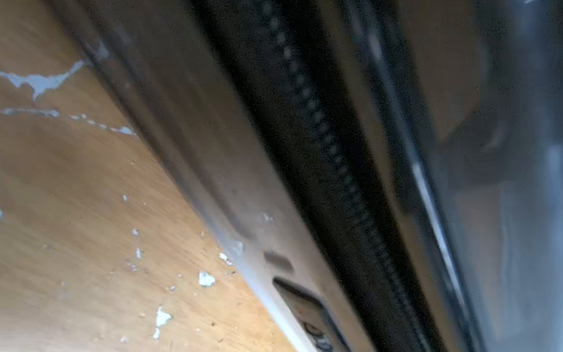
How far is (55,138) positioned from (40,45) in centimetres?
3.1

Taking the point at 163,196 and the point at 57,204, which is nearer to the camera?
the point at 57,204

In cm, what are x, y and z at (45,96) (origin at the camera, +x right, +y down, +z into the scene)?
(-8.6, -2.6, 13.9)

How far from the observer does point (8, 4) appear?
13.3 centimetres

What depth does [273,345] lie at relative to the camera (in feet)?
0.678

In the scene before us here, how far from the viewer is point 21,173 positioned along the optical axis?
0.135 metres

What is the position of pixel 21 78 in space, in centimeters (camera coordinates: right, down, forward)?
(-9.2, -3.1, 13.5)

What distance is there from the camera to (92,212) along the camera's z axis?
0.488 ft

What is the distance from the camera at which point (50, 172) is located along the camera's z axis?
0.140 meters

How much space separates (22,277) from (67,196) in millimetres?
32

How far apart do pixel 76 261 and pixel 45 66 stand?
0.228 ft

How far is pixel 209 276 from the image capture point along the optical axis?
180 mm

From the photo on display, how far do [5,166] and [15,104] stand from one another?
0.021 m

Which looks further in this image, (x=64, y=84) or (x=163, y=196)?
(x=163, y=196)

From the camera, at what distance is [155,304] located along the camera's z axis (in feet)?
0.541

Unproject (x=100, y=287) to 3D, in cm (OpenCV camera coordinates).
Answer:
(-7.6, 4.5, 15.1)

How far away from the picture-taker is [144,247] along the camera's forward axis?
16.1 centimetres

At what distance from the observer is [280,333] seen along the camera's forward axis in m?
0.209

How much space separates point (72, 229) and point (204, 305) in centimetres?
7.0

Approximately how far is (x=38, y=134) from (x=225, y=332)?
0.397 feet
